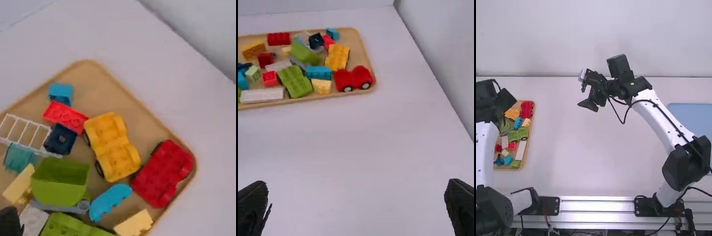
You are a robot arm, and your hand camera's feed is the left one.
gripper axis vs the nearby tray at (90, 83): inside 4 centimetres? No.
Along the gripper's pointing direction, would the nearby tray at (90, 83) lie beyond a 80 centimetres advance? No.
